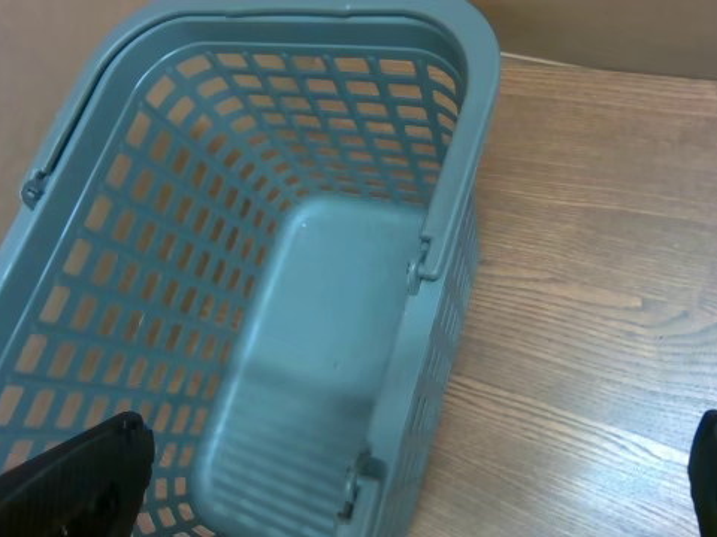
1. Say the depth of the spot at (x=211, y=291). Answer in m.
0.498 m
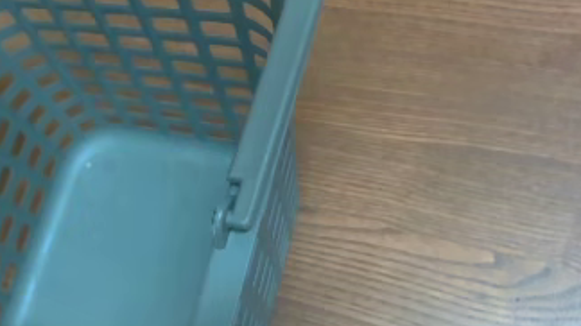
2. Say the depth of the spot at (x=504, y=265). Answer in m.
0.476 m
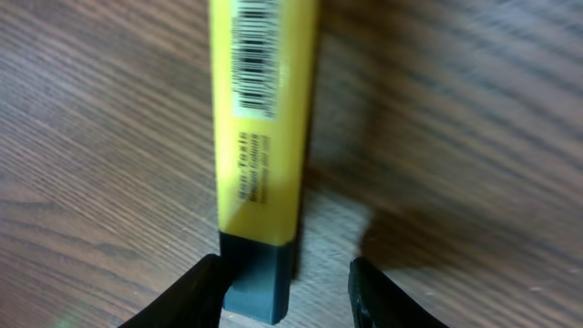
3. Say the depth of the spot at (x=526, y=130). Answer in m.
0.072 m
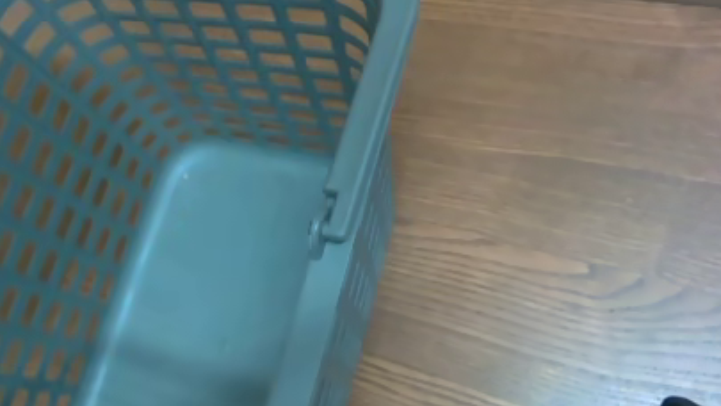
4. Say the depth of the spot at (x=223, y=380). Answer in m.
0.480 m
